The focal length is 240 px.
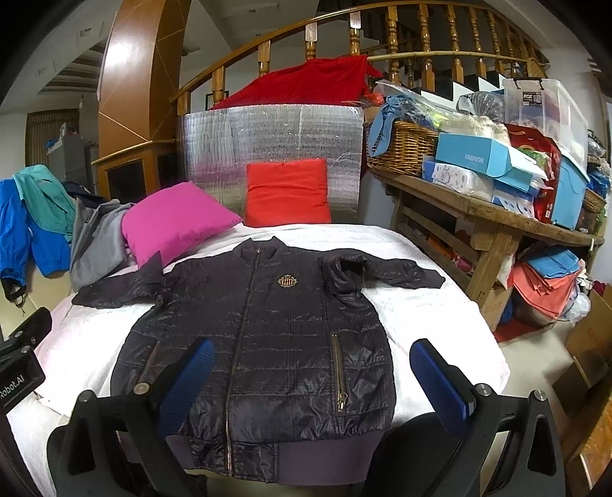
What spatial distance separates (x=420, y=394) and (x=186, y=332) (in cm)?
43.5

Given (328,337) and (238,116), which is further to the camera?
(238,116)

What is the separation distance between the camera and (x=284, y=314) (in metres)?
0.452

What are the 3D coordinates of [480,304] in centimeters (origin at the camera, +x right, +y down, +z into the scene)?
(63.7, 13.4, 70.0)

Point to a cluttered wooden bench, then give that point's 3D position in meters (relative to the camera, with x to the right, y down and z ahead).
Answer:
(490, 218), at (0.491, -0.138, 0.492)

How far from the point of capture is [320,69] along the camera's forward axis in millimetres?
903

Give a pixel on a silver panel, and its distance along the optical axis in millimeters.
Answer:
(268, 142), 1087 millimeters

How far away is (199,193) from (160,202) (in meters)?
0.160

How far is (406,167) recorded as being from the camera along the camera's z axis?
80.2cm

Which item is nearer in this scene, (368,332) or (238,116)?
(368,332)

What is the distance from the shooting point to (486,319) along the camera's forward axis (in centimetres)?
85.2

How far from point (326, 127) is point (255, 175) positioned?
0.447 metres

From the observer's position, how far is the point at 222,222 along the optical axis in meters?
0.750

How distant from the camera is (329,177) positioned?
120.8cm

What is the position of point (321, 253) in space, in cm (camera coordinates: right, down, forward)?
(3.4, -4.5, 70.0)

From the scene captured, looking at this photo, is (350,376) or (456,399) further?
(350,376)

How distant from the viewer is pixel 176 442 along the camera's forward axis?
0.238 meters

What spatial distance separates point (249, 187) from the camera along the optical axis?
3.637 feet

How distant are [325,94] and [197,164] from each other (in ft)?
2.563
